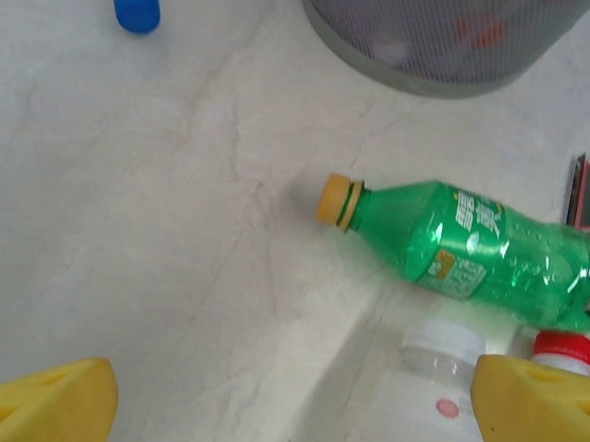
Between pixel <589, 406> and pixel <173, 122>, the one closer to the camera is pixel <589, 406>.
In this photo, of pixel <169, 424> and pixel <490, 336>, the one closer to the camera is pixel <169, 424>.
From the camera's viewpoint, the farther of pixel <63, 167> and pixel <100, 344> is pixel <63, 167>.
